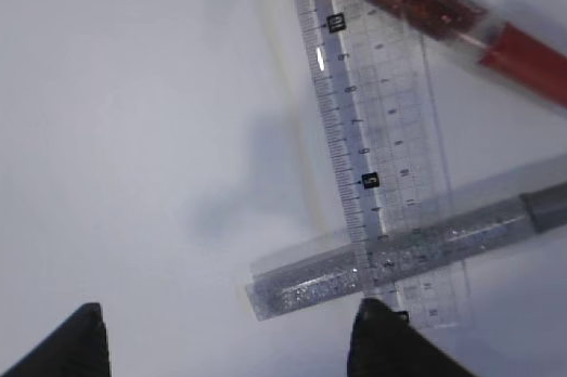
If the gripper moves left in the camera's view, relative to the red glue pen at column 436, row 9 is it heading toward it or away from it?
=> away from it
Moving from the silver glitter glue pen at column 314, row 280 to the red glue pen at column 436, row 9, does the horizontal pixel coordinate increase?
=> yes
